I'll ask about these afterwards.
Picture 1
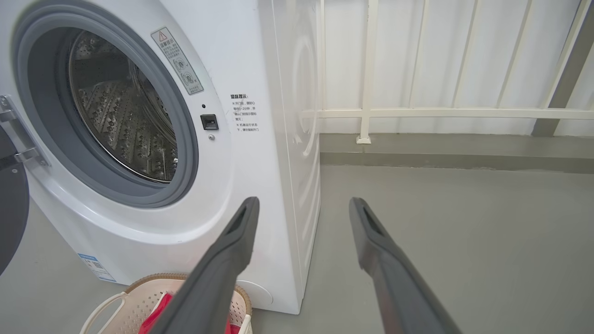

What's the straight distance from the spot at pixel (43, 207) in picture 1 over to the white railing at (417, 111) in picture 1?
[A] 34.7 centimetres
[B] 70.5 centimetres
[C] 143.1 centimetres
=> [C]
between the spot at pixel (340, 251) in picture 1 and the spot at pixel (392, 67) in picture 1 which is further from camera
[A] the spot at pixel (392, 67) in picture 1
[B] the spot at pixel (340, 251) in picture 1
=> [A]
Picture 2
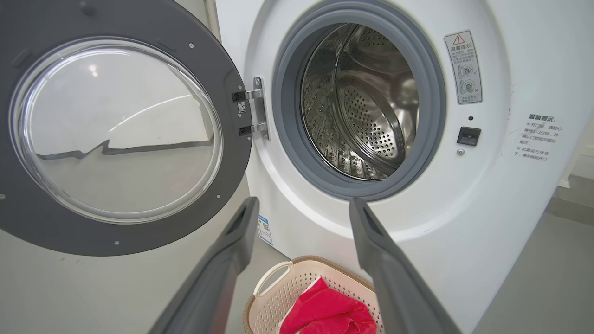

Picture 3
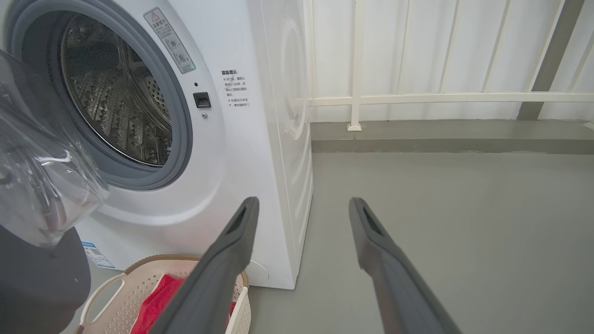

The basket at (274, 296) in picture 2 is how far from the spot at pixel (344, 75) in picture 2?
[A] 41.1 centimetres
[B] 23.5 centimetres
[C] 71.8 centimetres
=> [C]
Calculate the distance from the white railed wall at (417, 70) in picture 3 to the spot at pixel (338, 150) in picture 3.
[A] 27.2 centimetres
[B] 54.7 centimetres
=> [B]
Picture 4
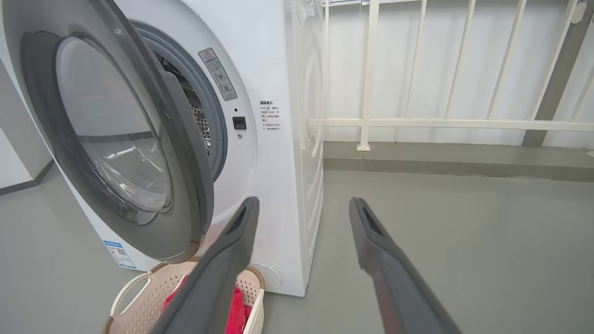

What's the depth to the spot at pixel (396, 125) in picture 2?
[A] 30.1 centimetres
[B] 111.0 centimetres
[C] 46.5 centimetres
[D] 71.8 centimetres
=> [D]
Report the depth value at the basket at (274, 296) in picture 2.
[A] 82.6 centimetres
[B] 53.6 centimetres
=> [B]
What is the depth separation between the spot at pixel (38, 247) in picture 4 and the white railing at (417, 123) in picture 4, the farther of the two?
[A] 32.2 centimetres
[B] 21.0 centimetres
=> [A]
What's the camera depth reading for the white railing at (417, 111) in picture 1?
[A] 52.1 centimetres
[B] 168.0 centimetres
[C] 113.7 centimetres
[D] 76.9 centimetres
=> [C]
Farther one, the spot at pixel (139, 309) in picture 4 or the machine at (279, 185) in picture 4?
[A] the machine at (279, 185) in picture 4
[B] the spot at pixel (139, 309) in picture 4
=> [B]
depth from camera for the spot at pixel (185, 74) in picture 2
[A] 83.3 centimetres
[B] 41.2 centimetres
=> [B]
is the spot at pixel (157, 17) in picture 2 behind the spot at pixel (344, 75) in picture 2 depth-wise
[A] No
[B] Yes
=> [A]
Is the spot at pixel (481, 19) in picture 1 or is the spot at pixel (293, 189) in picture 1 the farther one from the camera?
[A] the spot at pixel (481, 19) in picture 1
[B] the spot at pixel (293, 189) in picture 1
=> [A]
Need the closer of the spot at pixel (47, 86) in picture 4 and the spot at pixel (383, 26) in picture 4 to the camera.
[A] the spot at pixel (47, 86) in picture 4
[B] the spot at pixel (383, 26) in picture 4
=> [A]
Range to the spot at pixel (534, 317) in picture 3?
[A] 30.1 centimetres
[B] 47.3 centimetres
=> [B]
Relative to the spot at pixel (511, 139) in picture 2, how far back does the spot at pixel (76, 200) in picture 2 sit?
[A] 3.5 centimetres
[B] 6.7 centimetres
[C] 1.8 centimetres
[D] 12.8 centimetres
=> [D]
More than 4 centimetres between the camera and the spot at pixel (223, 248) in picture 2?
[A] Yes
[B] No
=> [A]
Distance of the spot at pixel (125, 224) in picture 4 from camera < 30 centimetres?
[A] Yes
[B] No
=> [B]
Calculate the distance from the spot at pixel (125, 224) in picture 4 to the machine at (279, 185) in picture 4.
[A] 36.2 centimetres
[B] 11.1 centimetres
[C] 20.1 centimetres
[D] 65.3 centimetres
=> [A]
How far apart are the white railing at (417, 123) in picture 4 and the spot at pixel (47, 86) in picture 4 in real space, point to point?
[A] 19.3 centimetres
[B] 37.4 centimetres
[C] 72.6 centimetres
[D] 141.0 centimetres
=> [D]
